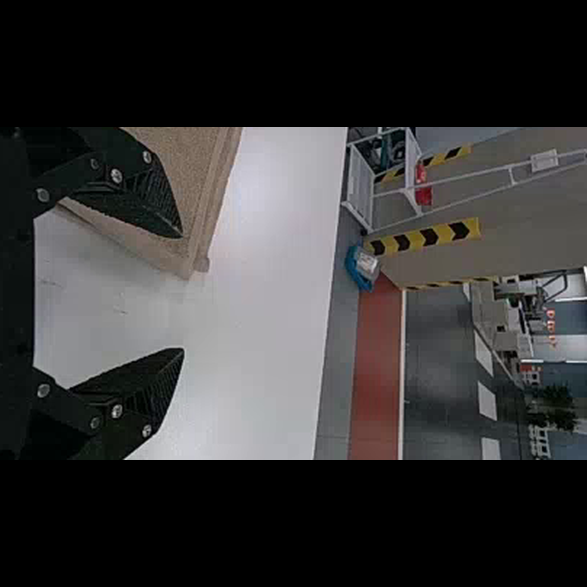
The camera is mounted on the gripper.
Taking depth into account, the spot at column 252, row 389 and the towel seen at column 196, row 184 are 20.7 cm apart.
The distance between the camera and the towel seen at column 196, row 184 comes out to 29.0 cm.
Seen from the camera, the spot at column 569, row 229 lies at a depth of 182.4 cm.
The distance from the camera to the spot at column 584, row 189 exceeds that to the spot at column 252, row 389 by 132.3 cm.
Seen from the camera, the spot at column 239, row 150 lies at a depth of 35.1 cm.
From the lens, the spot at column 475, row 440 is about 497.6 cm away.
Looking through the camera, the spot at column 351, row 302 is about 221.3 cm away.
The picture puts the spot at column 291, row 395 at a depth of 37.1 cm.
